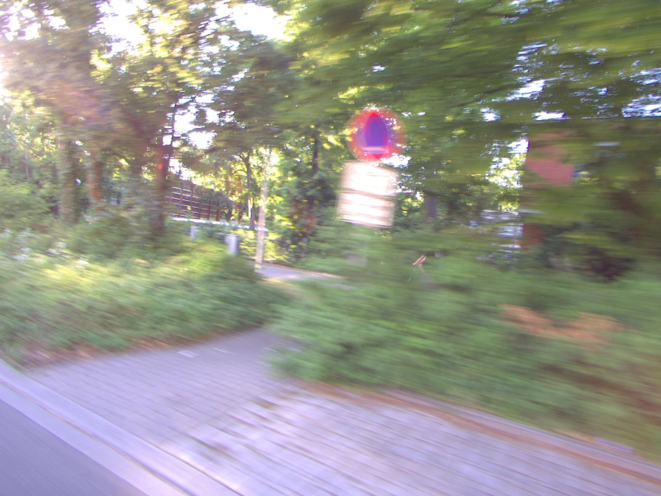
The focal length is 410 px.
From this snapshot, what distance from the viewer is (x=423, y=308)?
14.7 feet

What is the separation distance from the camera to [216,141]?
836 cm

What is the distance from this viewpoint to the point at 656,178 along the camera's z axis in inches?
221

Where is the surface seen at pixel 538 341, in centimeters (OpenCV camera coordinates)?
(233, 100, 442)

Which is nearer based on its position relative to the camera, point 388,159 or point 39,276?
point 388,159

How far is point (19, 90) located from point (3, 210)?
5.19 m

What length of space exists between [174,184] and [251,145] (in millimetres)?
2734

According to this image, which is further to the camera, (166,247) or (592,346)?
(166,247)

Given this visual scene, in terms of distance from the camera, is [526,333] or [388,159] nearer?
[526,333]

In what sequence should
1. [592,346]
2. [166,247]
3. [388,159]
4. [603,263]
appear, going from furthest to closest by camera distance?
[603,263] → [166,247] → [388,159] → [592,346]

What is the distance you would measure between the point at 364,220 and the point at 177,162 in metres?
7.25

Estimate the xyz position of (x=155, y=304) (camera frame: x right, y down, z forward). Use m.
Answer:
(-2.42, 0.76, 5.77)

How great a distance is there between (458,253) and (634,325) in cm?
207

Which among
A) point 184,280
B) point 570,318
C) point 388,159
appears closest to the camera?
point 570,318

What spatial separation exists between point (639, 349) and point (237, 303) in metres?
5.73

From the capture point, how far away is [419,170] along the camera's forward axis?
638 cm

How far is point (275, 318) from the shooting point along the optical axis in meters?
7.37

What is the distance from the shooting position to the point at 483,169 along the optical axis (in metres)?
4.43

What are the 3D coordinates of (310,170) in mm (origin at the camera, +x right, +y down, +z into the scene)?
(-1038, -3968, 21838)

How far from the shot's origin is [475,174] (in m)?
4.81

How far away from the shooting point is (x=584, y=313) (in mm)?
4062

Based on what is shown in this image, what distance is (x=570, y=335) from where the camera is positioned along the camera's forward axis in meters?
3.77

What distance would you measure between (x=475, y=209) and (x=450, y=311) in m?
14.3
